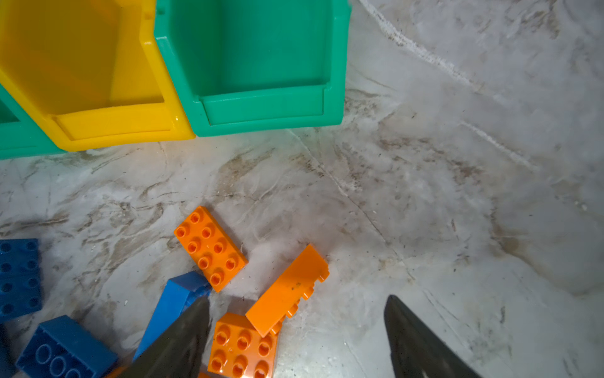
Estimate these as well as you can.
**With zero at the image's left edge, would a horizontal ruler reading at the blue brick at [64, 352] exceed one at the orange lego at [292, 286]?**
no

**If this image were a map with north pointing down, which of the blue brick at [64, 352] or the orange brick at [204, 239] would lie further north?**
the blue brick

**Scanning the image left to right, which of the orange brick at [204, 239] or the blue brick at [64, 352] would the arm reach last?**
the orange brick

